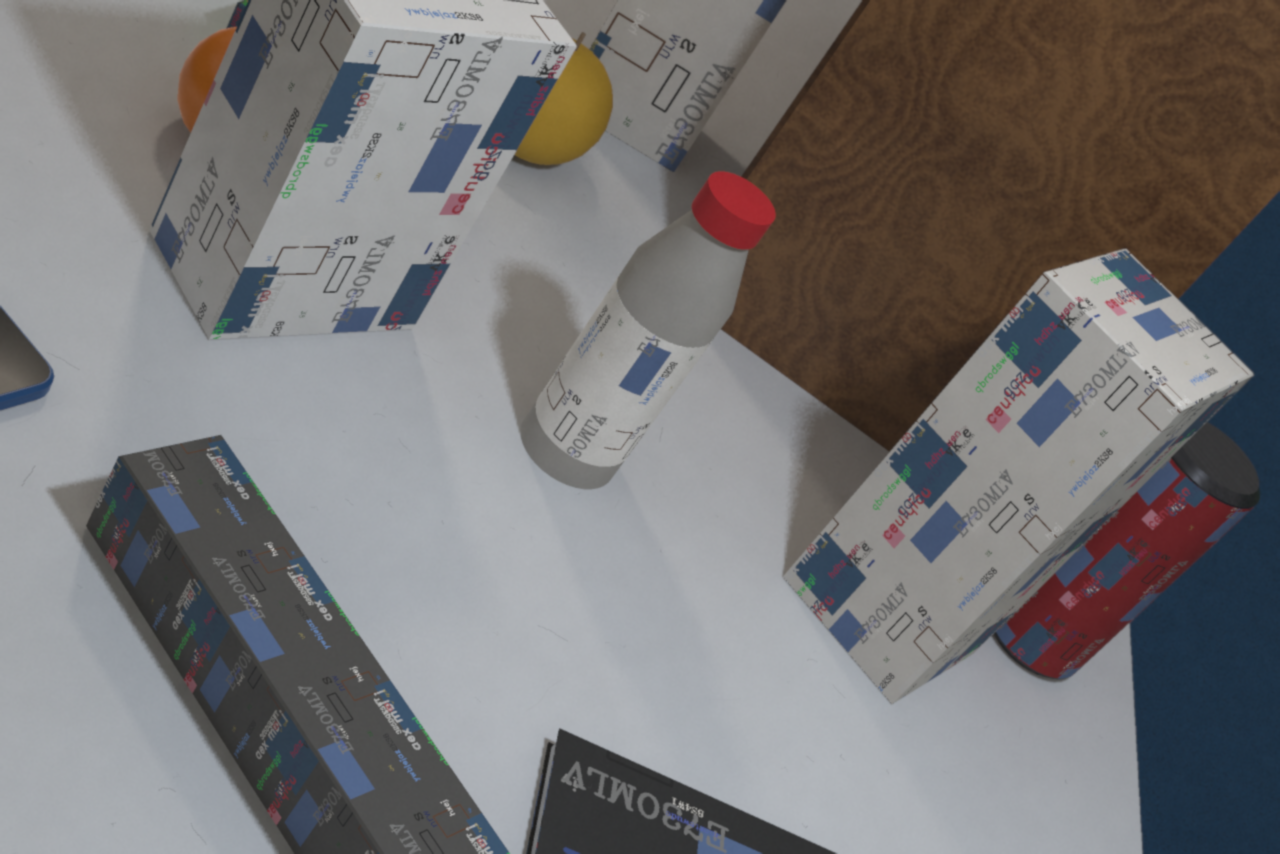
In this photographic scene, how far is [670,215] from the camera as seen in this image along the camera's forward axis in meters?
0.928

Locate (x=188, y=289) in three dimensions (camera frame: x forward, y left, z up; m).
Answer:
(0.688, 0.180, 0.055)

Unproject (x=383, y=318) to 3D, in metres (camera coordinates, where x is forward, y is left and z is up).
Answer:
(0.731, 0.109, 0.046)

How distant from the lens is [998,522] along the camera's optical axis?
0.685 metres

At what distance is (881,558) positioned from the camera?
72.3 centimetres

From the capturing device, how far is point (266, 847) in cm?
53.6

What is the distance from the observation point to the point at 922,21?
2.510 ft

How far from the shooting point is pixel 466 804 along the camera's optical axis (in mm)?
536

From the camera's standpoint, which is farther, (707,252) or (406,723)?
(707,252)

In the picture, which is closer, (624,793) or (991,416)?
(624,793)

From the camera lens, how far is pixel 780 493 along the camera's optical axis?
2.631ft

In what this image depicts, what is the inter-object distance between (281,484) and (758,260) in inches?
11.74

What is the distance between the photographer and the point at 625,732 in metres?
0.646

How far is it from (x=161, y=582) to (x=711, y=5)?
477mm

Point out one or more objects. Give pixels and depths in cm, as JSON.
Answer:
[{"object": "can", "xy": [1133, 556], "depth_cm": 75.1}]

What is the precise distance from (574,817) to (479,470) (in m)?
0.169

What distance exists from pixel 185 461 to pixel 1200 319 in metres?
3.013

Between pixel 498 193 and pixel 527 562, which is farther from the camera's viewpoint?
pixel 498 193
